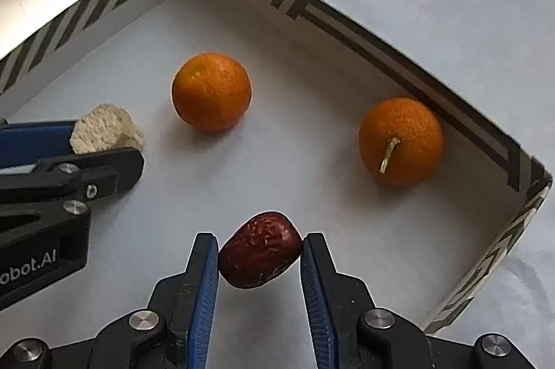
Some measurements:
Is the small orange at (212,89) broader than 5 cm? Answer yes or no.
No.

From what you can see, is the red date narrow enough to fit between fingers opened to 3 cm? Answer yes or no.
Yes.

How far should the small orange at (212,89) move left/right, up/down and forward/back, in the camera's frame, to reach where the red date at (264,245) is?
2.0 cm right, 5.2 cm down and 3.8 cm back.

